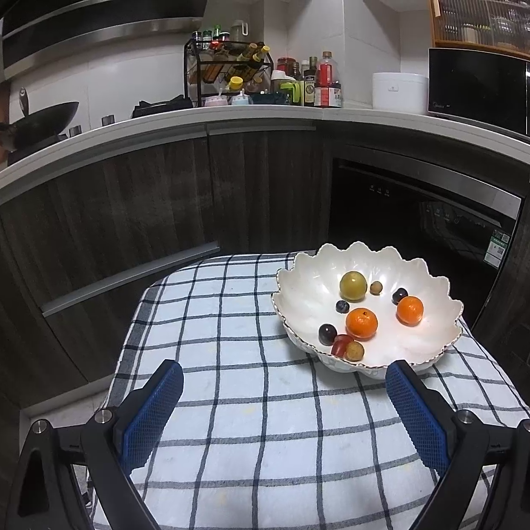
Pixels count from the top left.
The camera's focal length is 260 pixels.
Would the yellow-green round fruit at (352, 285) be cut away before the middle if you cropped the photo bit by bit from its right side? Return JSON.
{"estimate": "yes"}
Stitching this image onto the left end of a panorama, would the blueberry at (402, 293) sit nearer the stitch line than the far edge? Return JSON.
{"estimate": "yes"}
